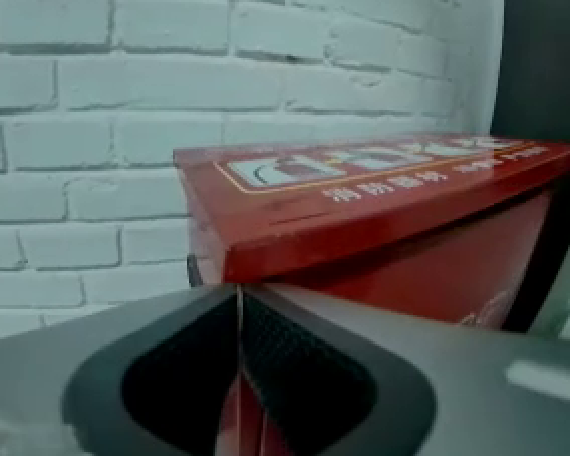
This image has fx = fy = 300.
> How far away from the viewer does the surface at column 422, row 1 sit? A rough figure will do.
The photo places the surface at column 422, row 1 at a depth of 348 millimeters.
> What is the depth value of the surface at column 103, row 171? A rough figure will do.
The z-distance from the camera to the surface at column 103, row 171 is 282 millimeters.
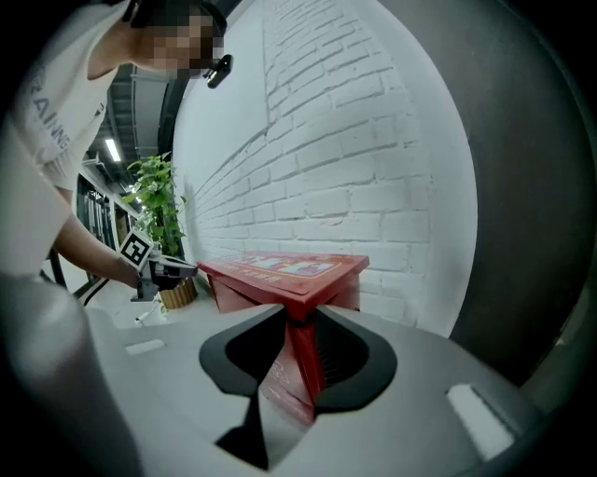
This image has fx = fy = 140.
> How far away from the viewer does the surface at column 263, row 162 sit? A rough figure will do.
The photo places the surface at column 263, row 162 at a depth of 429 millimeters.
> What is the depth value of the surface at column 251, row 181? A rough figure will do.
The z-distance from the camera to the surface at column 251, row 181 is 490 millimeters.
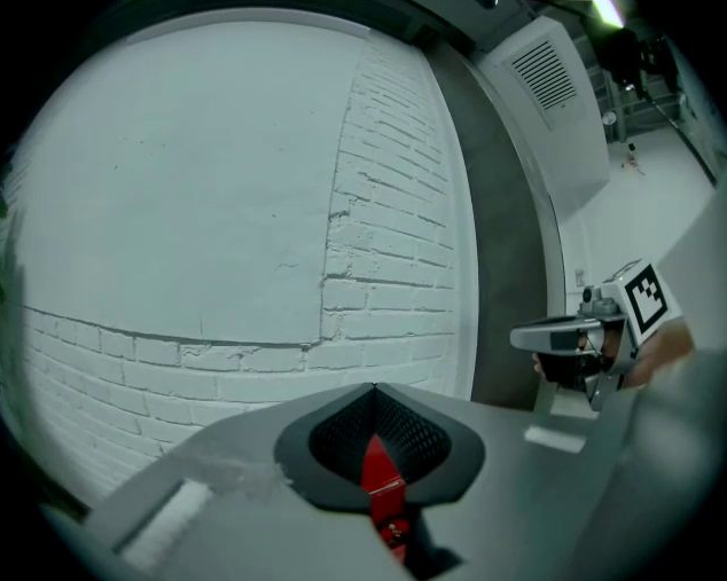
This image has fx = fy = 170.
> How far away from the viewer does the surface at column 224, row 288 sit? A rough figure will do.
The photo places the surface at column 224, row 288 at a depth of 253 millimeters.
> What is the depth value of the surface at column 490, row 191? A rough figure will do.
The z-distance from the camera to the surface at column 490, row 191 is 422 millimeters.
